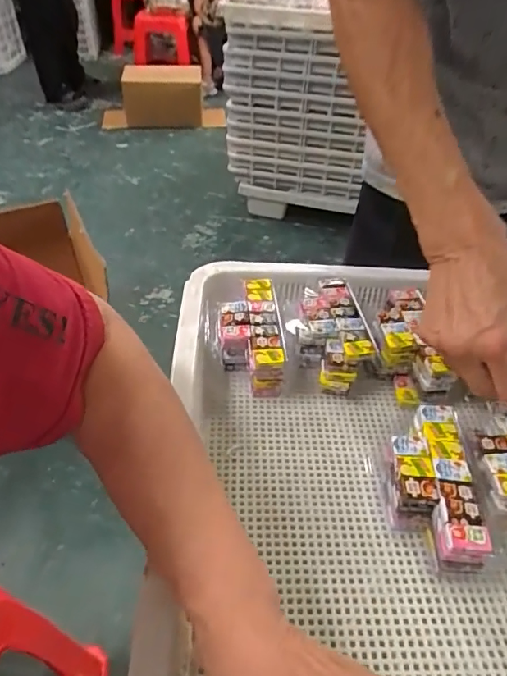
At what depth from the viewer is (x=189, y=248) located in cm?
199.9

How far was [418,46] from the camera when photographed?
0.431m

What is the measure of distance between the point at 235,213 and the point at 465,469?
1.850 meters

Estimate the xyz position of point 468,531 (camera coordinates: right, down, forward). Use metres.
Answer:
(0.139, 0.125, 0.311)

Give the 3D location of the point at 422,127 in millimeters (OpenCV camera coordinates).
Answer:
(129, -161, 367)

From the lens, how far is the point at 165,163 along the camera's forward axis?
232.7 cm

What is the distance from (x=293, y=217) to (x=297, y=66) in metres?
0.583

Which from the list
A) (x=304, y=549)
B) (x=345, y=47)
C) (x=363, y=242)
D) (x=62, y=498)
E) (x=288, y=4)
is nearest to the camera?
(x=304, y=549)

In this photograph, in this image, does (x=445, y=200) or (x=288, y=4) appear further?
(x=288, y=4)

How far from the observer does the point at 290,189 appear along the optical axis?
1.952 meters

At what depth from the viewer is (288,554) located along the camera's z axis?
1.127ft

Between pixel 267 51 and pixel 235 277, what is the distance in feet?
4.413

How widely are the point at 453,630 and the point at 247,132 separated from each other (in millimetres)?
1752

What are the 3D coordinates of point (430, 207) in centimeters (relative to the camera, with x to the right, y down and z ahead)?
(13.9, -10.2, 37.8)

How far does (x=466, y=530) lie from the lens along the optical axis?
0.311 m

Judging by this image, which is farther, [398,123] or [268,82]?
[268,82]

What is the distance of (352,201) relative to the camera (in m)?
1.920

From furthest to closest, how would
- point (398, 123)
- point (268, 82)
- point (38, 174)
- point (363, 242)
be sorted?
point (38, 174), point (268, 82), point (363, 242), point (398, 123)

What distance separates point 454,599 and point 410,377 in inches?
7.61

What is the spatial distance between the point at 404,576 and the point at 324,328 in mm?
215

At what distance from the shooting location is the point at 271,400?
445 millimetres

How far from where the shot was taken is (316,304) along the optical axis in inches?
18.86
